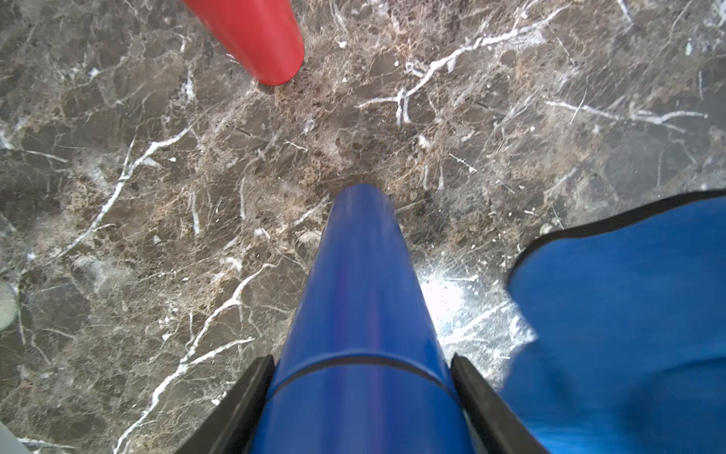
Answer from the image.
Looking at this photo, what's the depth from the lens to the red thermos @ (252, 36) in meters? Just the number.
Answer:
0.180
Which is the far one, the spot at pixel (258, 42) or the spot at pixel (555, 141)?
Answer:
spot at pixel (555, 141)
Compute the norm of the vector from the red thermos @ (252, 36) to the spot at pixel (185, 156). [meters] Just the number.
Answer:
0.149
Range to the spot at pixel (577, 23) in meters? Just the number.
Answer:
0.256
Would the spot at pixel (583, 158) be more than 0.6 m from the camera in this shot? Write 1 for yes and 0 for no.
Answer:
0
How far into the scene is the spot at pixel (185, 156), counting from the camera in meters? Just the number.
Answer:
0.266
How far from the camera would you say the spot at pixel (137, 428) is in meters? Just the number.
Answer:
0.306
